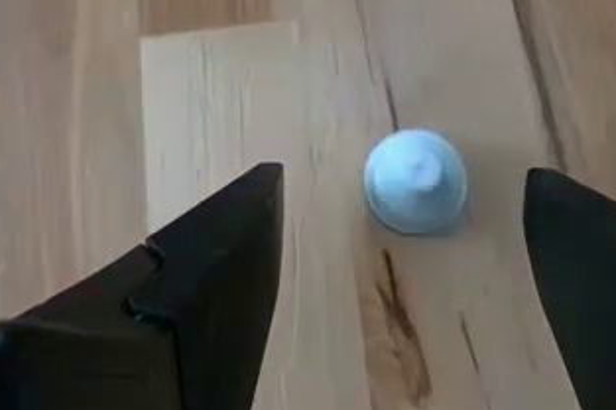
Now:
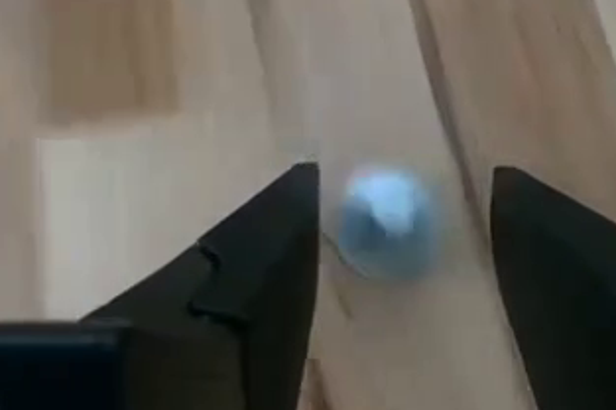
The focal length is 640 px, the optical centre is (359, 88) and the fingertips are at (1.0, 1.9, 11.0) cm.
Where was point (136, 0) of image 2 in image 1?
out of view
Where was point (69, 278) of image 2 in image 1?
[165, 178]
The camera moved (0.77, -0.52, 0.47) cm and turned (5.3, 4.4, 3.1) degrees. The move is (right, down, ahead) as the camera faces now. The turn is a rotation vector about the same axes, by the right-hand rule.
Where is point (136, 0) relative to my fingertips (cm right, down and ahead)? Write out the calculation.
Same point in image 1: out of view, so can't triangulate
Depth ~ 15.0 cm
Right of the camera = (x - centre x) * depth / focal length = (136 - 359) * 15.0 / 640 = -5.2 cm
Down from the camera = (y - centre y) * depth / focal length = (0 - 88) * 15.0 / 640 = -2.1 cm
Offset = (right, down, depth) - fingertips = (-5.2, -2.1, 15.0) - (1.0, 1.9, 11.0) = (-6.2, -4.0, 4.0) cm
Is that point where the fingertips would close? no
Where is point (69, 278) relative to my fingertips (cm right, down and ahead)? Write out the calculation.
Same point in image 1: (165, 178)
Lens distortion: small
With the camera's turn undone = (165, 178) rotated by (-5.3, -4.4, -3.1) degrees = (113, 255)
Disparity in x = 113 - 69 = 44 px
Pixels from centre = 113 - 359 = -246 px
Depth = (focal length * move right - pixels from centre * move ahead) / disparity = (640 * 0.77 - (-246) * 0.47) / 44 = (492.8 - (-115.62)) / 44 = 608.42 / 44 = 13.8 cm
Right of the camera = (x - centre x) * depth / focal length = (69 - 359) * 13.8 / 640 = -6.3 cm
Down from the camera = (y - centre y) * depth / focal length = (278 - 88) * 13.8 / 640 = 4.1 cm
Offset = (right, down, depth) - fingertips = (-6.3, 4.1, 13.8) - (1.0, 1.9, 11.0) = (-7.3, 2.2, 2.8) cm
Is that point where the fingertips would close? no
